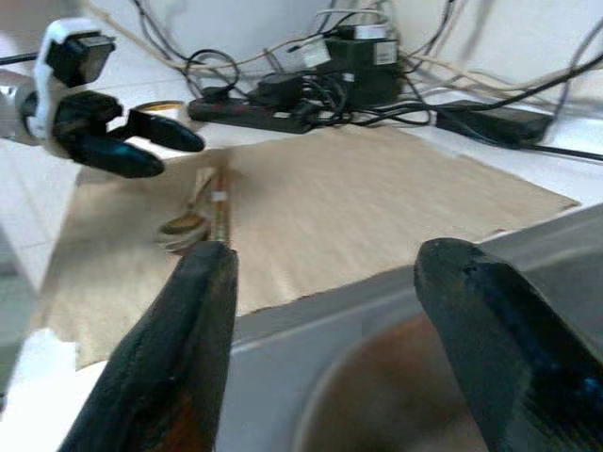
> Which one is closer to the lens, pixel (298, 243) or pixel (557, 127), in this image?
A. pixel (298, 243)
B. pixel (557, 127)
A
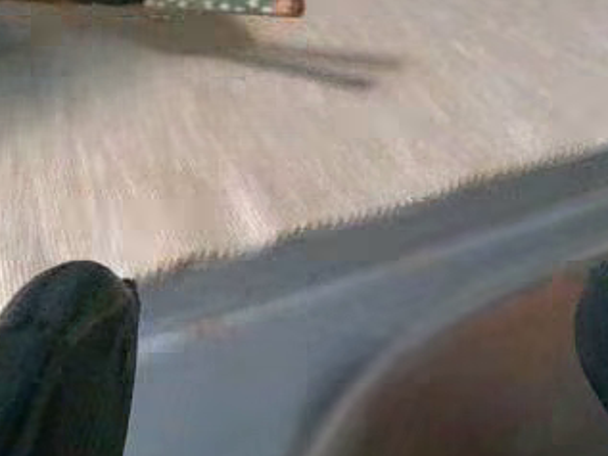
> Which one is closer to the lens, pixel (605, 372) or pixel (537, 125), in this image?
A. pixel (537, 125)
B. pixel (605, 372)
B
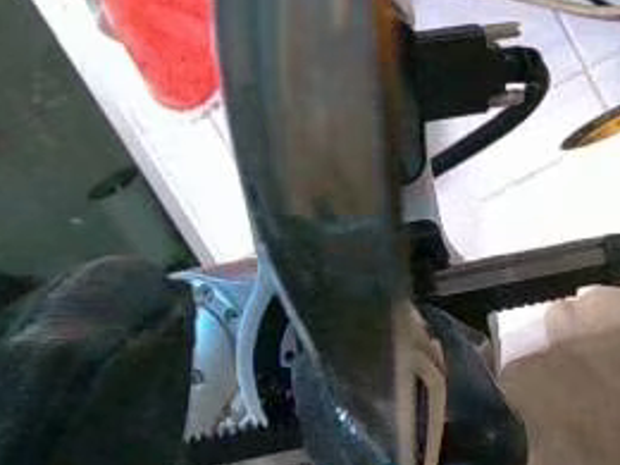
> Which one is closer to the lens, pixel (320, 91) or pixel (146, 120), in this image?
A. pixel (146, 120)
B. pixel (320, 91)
B
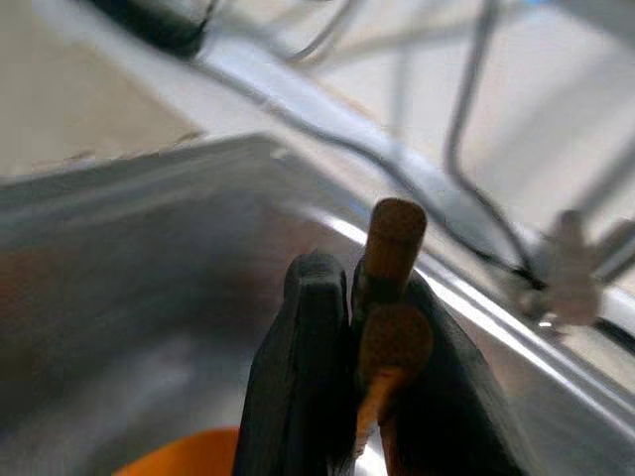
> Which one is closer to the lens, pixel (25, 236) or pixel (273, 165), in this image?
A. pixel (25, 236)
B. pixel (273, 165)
A
